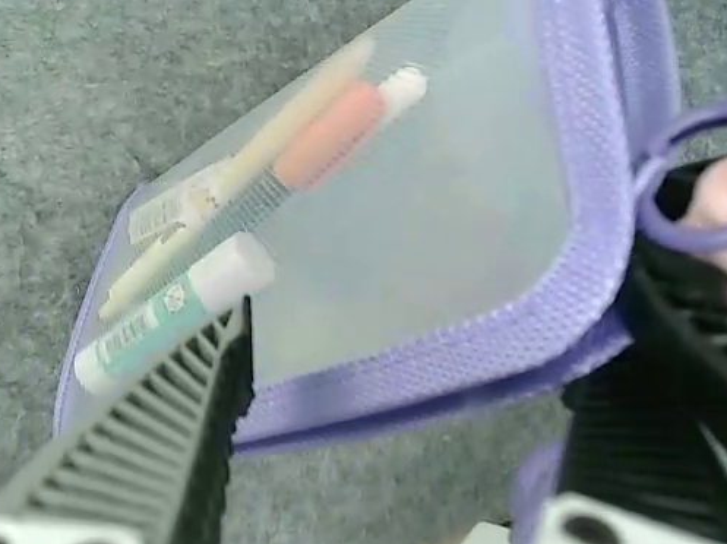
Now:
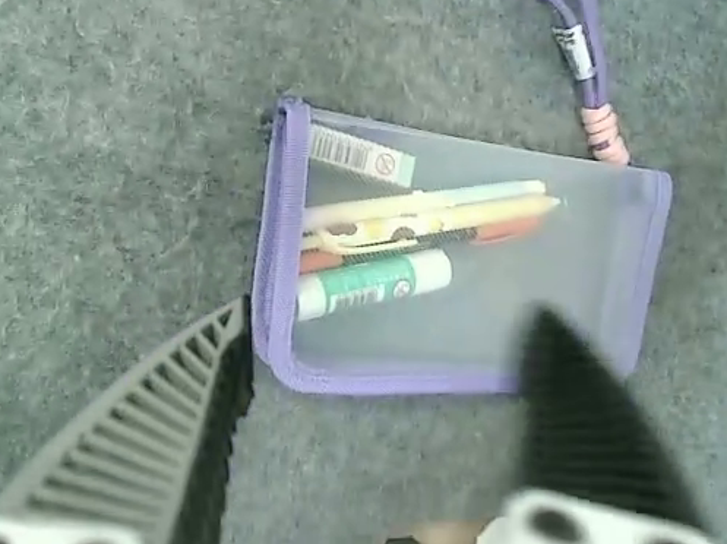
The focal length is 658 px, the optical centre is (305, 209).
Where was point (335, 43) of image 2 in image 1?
[167, 105]
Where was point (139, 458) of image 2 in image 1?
on the gripper
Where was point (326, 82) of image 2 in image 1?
[168, 146]
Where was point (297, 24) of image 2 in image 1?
[121, 99]
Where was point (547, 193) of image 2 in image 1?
moved
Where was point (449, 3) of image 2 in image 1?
[270, 30]
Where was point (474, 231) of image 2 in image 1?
moved
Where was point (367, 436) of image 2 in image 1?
[332, 481]
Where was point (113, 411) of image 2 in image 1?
on the gripper
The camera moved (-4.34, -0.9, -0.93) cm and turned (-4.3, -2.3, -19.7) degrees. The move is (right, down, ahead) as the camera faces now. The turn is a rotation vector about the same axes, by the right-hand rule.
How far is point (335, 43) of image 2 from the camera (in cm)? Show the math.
Match in image 1: (167, 105)
Lens distortion: small
Without the rotation = (167, 105) rotated by (4.3, 2.3, 19.7) degrees = (244, 19)
Shift in x = 244 - 335 = -91 px
Pixels from centre = 244 - 305 = -61 px
Depth = (focal length * move right - pixels from centre * move ahead) / shift = (658 * (-4.34) - (-61) * (-0.93)) / (-91) = (-2855.72 - 56.73) / (-91) = -2912.45 / (-91) = 32.0 cm
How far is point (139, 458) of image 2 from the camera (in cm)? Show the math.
Match in image 1: it moves with the camera, so can't triangulate
Depth ≈ 8.9 cm
